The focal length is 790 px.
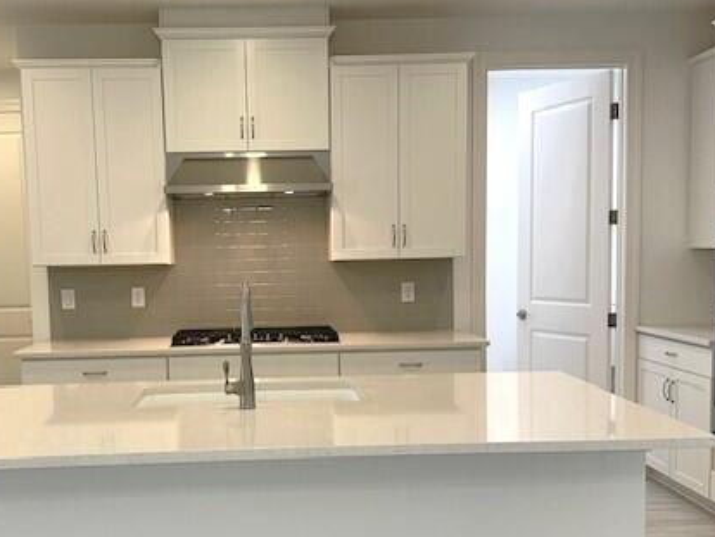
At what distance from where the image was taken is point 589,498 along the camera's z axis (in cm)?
228

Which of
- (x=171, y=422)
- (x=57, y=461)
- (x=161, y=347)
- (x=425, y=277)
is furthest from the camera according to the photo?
(x=425, y=277)

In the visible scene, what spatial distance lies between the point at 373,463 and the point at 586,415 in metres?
0.61

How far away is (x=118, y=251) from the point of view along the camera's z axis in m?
4.19

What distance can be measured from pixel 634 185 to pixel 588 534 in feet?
9.81

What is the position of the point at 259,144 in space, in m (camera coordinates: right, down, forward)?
(-0.52, -0.66, 4.19)

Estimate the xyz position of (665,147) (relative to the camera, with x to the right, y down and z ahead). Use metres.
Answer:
(1.79, -0.70, 4.87)

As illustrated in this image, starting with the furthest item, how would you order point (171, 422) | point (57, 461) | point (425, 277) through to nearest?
point (425, 277)
point (171, 422)
point (57, 461)

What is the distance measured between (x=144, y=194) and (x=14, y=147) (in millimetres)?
1911

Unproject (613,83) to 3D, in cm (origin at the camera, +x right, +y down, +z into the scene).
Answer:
(150, -108, 489)

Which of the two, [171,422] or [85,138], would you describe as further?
[85,138]

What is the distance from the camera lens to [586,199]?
16.4ft

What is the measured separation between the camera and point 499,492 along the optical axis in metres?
2.26

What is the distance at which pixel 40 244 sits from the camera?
163 inches

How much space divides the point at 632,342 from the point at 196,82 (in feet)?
9.57

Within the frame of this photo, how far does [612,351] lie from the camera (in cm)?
485

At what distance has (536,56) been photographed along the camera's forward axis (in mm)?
4766

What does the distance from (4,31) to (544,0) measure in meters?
3.05

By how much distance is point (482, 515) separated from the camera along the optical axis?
7.43ft

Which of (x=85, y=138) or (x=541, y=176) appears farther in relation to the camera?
(x=541, y=176)

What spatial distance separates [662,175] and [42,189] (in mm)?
3551

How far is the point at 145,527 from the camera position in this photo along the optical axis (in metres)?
2.14

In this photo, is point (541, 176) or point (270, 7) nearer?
point (270, 7)
